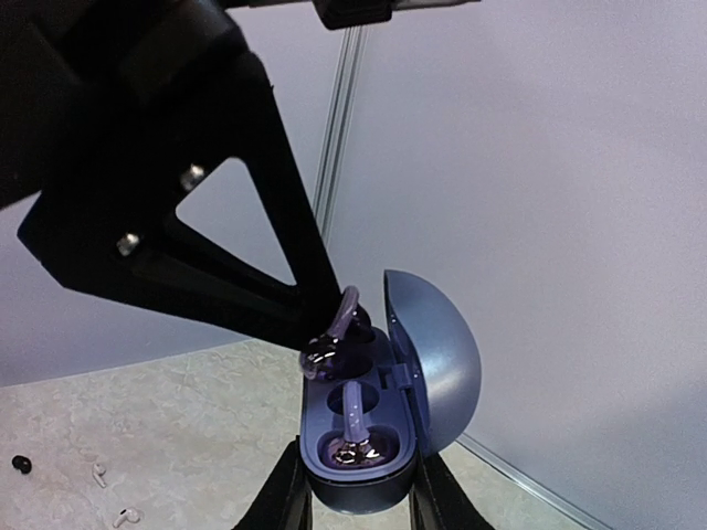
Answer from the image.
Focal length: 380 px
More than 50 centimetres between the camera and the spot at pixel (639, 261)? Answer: no
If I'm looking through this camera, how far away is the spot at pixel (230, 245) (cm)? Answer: Close to 64.9 centimetres.
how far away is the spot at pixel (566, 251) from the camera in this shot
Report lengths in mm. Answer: Looks like 421 millimetres.
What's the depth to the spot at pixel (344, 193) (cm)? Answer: Looks like 70.7 centimetres.
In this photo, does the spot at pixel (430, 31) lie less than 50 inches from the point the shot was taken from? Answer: yes
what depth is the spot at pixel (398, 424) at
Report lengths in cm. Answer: Maybe 8.0 centimetres.
